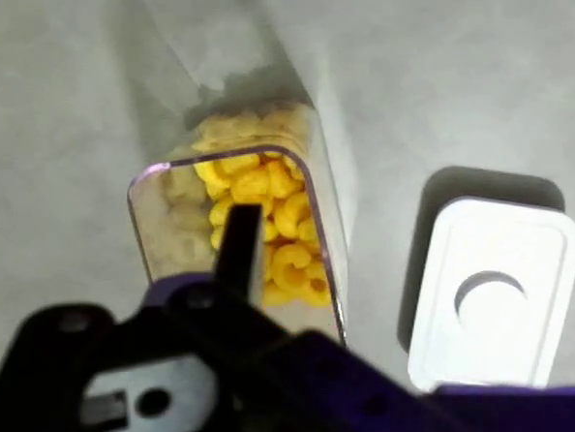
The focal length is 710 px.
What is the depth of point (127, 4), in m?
0.506
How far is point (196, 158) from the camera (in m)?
0.393
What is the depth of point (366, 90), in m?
0.513
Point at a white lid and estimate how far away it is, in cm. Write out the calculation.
Pixel: (506, 245)
Endpoints: (421, 287), (566, 315)
Span in pixels = sqrt((566 - 421)^2 + (315 - 287)^2) = 148 px
Real span ≈ 11.6 cm
Depth = focal length * real span / span in pixels = 710 * 11.6 / 148 = 55.6 cm
